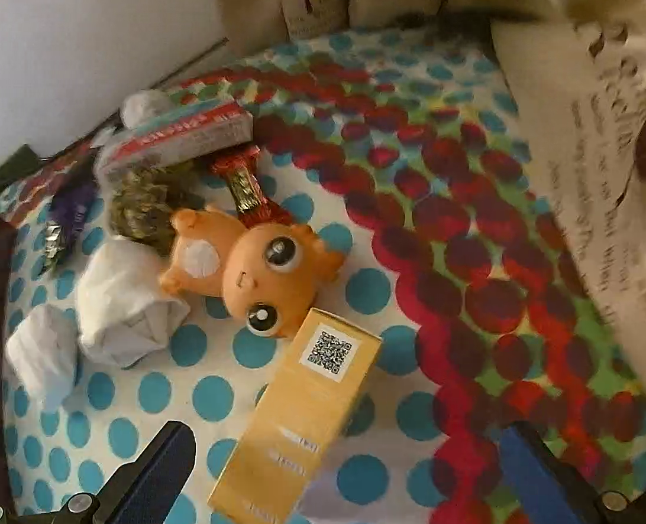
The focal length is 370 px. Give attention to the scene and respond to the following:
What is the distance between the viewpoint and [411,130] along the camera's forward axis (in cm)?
24.0

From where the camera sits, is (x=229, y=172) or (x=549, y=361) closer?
(x=549, y=361)

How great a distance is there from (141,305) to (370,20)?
1.055 feet

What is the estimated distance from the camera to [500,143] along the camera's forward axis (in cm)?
22.9

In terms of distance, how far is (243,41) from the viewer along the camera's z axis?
0.31 metres

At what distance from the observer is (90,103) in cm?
30.8

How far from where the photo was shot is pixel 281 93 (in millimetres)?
271

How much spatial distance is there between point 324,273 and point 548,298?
4.85 inches

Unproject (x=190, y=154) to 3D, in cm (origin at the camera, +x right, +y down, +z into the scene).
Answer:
(-8.6, -7.2, 21.9)

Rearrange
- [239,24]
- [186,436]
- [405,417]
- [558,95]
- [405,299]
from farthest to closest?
[239,24] > [558,95] > [405,299] > [405,417] > [186,436]

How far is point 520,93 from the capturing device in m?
0.24

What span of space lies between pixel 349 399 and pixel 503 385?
0.290 ft

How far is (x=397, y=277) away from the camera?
18.6 centimetres

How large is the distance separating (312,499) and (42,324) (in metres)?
0.19

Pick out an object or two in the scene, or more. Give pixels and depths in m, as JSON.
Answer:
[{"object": "red-gold candy", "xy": [246, 188], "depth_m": 0.209}, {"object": "dark speckled pouch", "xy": [145, 205], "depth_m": 0.187}, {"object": "yellow box", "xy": [299, 421], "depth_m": 0.117}, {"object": "red-and-white carton", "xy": [177, 140], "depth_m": 0.210}]

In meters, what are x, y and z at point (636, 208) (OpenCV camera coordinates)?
(0.146, -0.033, 0.125)

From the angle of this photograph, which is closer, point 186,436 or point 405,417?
point 186,436

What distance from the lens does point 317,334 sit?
0.13 meters
